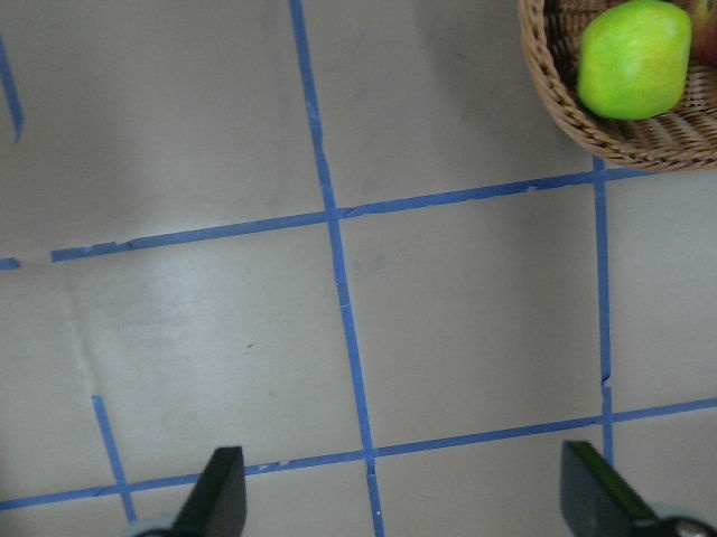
> The red apple at (700, 44) is the target. How far do I shift sideways and vertically to align?
a) 9.6 in to the left; 8.1 in up
b) 9.6 in to the right; 8.1 in up
c) 9.6 in to the left; 8.1 in down
d) 9.6 in to the right; 8.1 in down
b) 9.6 in to the right; 8.1 in up
> What's the approach-axis offset to the red apple at (700, 44) from the fingertips?
a) 9.7 in
b) 4.3 in
c) 2.8 in
d) 6.4 in
a) 9.7 in
> Looking at the image, does the bright yellow-green apple at (635, 45) sit to the right of the end effector?
a) Yes
b) No
a) Yes
